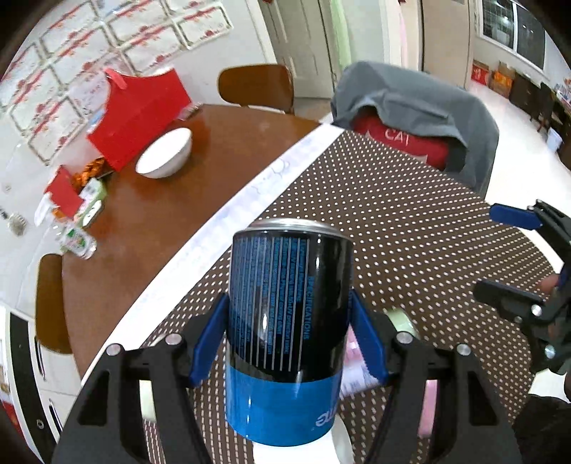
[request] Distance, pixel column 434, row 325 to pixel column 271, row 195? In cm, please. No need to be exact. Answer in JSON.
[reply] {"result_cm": 31}
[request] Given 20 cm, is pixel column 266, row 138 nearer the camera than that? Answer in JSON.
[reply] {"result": false}
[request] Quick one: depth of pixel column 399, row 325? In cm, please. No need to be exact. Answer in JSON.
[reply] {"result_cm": 17}
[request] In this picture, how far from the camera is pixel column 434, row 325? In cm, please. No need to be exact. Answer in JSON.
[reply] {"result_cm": 21}
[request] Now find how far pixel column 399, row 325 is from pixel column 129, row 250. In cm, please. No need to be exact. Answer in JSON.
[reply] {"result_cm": 50}
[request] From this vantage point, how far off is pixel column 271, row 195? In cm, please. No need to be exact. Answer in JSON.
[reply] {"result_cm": 36}
